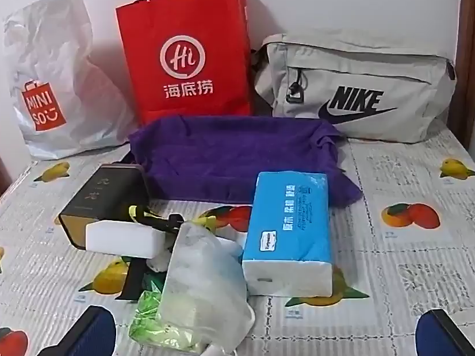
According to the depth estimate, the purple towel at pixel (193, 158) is 23.5 inches from the camera.
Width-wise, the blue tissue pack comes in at 3.3 inches.
